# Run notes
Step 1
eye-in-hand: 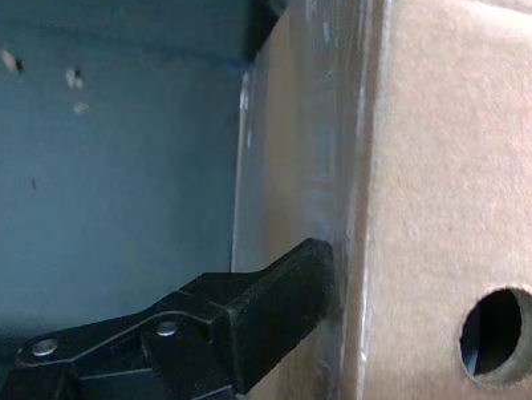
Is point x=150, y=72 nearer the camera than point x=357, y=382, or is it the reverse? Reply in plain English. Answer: Point x=357, y=382 is nearer the lens.
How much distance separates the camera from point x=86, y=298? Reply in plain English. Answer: Around 362 millimetres.
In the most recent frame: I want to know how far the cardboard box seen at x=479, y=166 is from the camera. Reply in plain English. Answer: 107 millimetres or so.
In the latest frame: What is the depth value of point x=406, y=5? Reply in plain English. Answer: 106 millimetres or so.
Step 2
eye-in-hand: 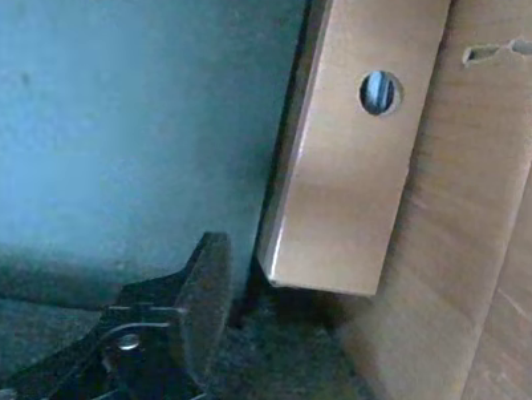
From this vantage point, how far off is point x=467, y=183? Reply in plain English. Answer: About 204 millimetres from the camera.
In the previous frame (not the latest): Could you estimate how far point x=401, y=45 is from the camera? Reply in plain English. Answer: It's about 106 millimetres away.
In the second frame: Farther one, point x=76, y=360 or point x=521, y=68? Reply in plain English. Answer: Point x=521, y=68 is deeper.
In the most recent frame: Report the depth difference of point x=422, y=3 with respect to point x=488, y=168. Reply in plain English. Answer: Point x=422, y=3 sits 36 millimetres further back.
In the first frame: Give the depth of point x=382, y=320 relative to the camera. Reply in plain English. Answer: Around 107 millimetres.
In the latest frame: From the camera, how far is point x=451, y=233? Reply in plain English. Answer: About 209 millimetres from the camera.
